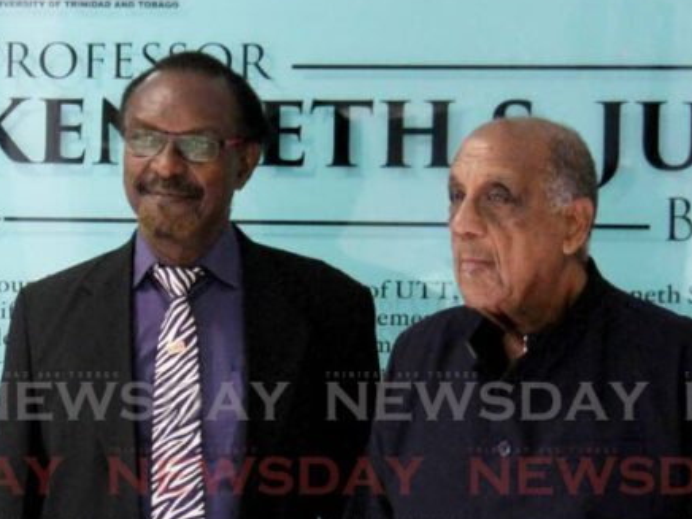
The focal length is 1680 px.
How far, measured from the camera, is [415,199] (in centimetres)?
301

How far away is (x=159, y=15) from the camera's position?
3017 mm

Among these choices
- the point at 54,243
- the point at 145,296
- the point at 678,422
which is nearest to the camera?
the point at 678,422

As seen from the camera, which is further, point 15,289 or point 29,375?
point 15,289

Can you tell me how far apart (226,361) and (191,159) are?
29 centimetres

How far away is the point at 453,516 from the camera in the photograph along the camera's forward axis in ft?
6.76

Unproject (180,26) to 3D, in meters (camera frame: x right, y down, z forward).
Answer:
(-0.30, -0.42, 3.02)

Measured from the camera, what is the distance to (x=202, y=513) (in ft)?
7.48

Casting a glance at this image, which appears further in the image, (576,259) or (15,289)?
(15,289)

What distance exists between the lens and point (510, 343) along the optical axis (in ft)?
7.08

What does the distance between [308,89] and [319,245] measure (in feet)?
0.91

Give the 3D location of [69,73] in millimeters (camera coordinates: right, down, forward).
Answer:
(-499, -335, 3007)

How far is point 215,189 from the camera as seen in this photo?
2.34 metres

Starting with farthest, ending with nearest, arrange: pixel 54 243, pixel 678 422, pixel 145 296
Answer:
1. pixel 54 243
2. pixel 145 296
3. pixel 678 422

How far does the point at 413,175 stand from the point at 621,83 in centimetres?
39

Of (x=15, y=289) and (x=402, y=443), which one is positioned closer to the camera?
(x=402, y=443)

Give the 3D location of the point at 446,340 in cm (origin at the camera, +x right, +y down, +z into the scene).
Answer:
(13, 11, 220)

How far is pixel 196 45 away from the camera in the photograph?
9.88ft

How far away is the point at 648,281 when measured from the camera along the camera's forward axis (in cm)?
301

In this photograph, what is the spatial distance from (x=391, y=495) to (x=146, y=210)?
1.74 ft

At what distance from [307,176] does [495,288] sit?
0.96 m

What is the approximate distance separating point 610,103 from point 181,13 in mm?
775

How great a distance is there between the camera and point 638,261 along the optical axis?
3012mm
